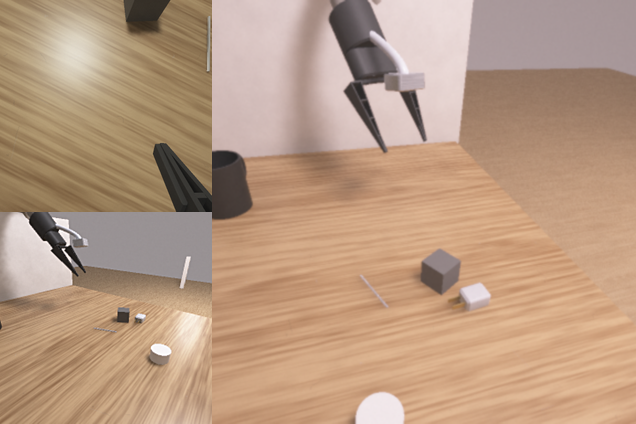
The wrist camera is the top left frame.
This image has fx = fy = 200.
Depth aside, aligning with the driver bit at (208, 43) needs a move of 16.0 cm to the right and 0.3 cm up.
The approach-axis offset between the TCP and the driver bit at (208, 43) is 18.0 cm.
